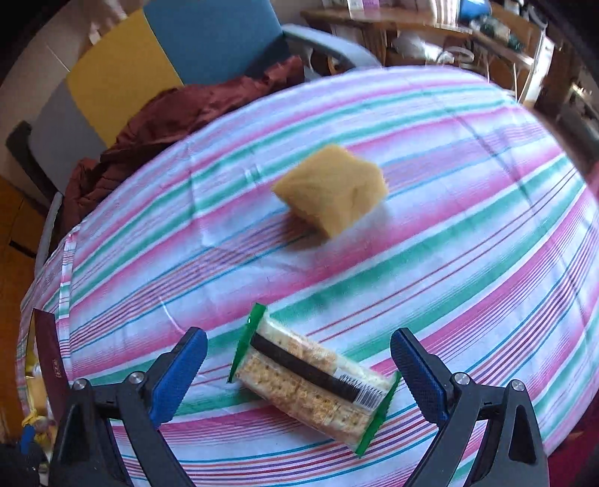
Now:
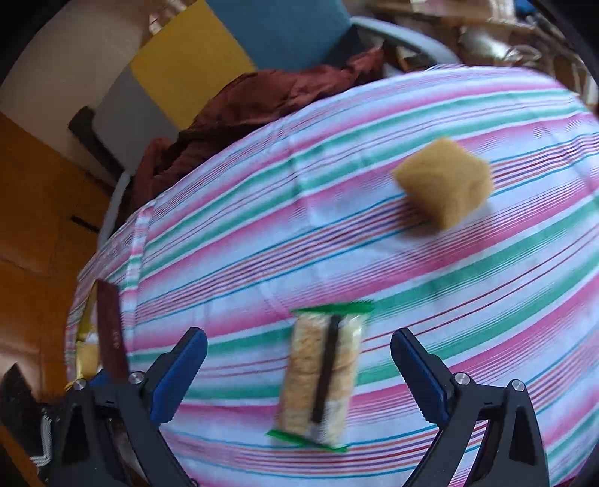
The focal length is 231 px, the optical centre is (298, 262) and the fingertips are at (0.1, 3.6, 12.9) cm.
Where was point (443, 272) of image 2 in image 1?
[329, 282]
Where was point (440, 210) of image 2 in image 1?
[318, 221]
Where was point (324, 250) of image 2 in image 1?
[213, 270]
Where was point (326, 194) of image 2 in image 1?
[217, 213]
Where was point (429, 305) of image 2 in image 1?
[315, 318]
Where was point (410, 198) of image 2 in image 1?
[293, 211]
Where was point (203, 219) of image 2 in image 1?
[117, 244]
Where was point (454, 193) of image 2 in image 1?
[329, 203]
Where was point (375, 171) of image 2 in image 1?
[264, 186]
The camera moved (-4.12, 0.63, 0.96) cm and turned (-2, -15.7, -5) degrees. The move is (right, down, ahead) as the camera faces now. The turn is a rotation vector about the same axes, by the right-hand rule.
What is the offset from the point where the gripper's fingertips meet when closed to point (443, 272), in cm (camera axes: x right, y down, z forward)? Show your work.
Match in image 1: (329, 282)
Lens distortion: too large to triangulate
Depth by eye ≈ 14.5 cm
Right of the camera ≈ 10.6 cm
Down from the camera ≈ 0.7 cm
Offset = (right, down, depth) − fingertips = (10.6, 0.7, 14.5) − (0.1, 3.6, 12.9) = (10.5, -2.9, 1.6) cm
Between the fingers? no
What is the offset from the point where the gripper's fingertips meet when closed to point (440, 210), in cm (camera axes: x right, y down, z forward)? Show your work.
Match in image 1: (318, 221)
Lens distortion: too large to triangulate
Depth by eye ≈ 13.6 cm
Right of the camera ≈ 9.9 cm
Down from the camera ≈ -3.6 cm
Offset = (right, down, depth) − fingertips = (9.9, -3.6, 13.6) − (0.1, 3.6, 12.9) = (9.8, -7.2, 0.7) cm
Between the fingers? no
